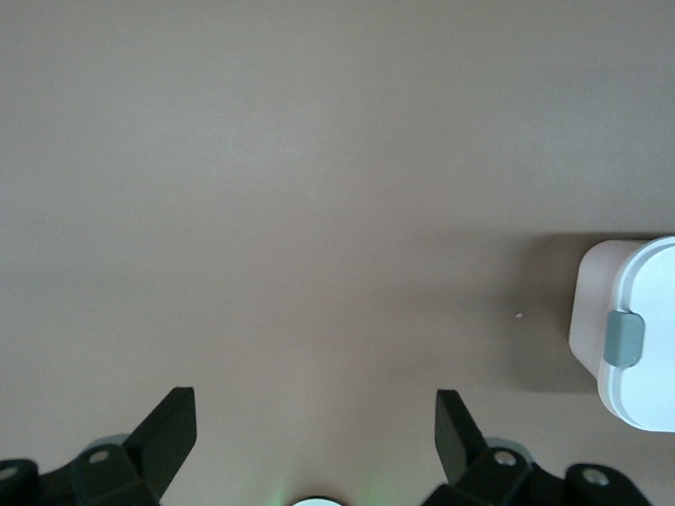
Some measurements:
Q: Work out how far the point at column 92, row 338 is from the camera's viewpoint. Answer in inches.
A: Roughly 25.7 in.
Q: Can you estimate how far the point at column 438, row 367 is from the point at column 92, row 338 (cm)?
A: 55.4 cm or so.
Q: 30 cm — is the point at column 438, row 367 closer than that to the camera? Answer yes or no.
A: no
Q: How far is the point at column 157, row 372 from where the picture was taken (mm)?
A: Roughly 658 mm.
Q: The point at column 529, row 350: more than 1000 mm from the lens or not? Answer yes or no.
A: no
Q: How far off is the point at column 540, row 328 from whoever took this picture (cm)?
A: The point at column 540, row 328 sits about 62.2 cm away.
